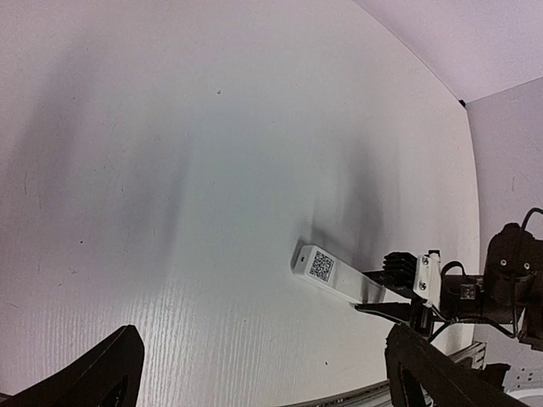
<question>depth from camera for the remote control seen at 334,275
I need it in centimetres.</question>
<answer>31.2</answer>
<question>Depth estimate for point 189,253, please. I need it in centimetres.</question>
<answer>25.5</answer>
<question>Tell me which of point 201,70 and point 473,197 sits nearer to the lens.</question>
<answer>point 201,70</answer>
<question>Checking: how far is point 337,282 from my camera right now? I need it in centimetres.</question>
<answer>31.2</answer>
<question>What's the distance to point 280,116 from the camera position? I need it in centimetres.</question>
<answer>33.5</answer>
